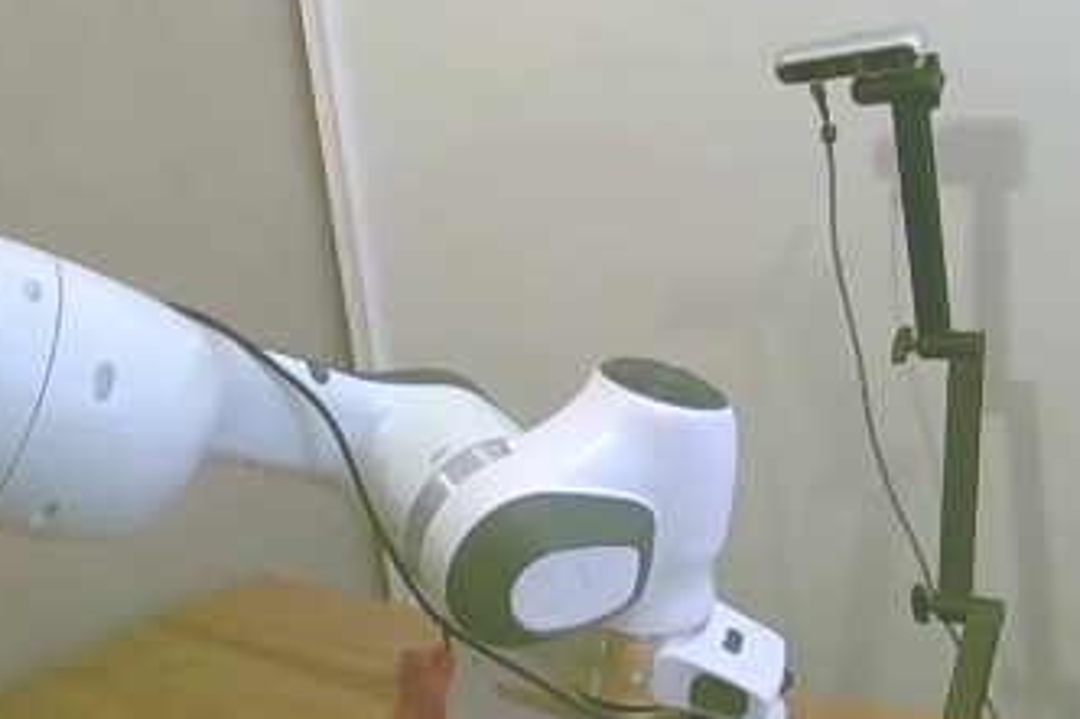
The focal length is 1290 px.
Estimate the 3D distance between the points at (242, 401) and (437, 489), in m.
0.103
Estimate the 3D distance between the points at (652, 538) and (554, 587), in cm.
5.7
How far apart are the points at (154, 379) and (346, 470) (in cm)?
21.1
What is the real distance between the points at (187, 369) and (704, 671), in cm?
32.9
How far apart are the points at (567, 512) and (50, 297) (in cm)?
25.4
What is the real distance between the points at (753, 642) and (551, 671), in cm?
11.2
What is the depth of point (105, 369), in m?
0.471
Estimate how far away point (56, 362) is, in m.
0.463
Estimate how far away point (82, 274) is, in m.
0.488
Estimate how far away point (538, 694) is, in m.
0.741
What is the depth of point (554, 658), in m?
0.713
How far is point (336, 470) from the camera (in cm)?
68.2
